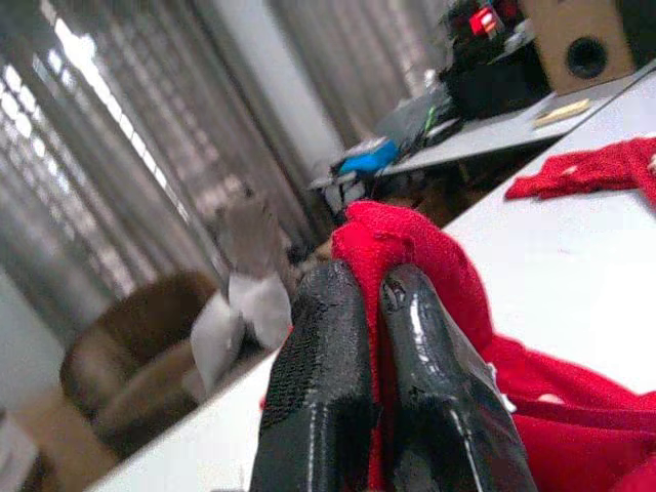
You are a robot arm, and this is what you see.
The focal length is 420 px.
Looking at this photo, what's the depth of point (609, 360)? A rough figure will do.
about 34 centimeters
Looking at this photo, what's the depth of point (638, 82)? A rough figure will do.
about 94 centimeters
Looking at this photo, what's the depth of point (283, 276)? A rough figure will do.
about 138 centimeters
